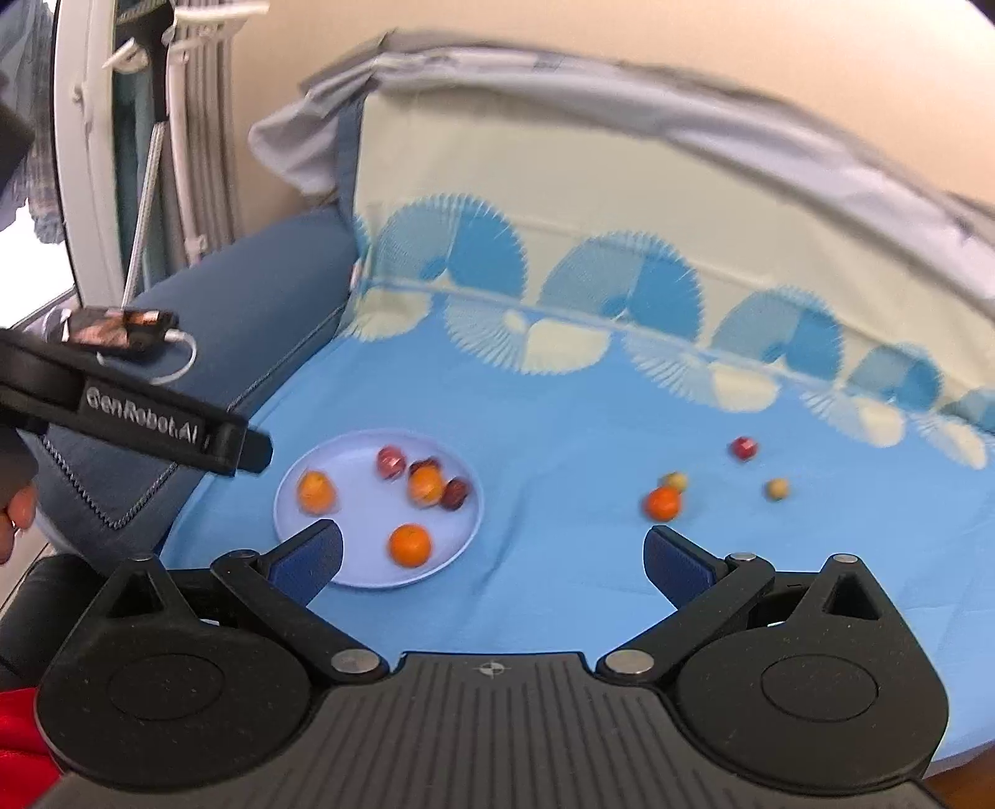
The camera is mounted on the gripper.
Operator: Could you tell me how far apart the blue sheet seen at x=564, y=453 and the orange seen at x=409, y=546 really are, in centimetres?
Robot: 23.1 cm
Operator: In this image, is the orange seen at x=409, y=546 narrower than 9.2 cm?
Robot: yes
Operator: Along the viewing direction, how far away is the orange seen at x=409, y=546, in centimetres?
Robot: 38.8 cm
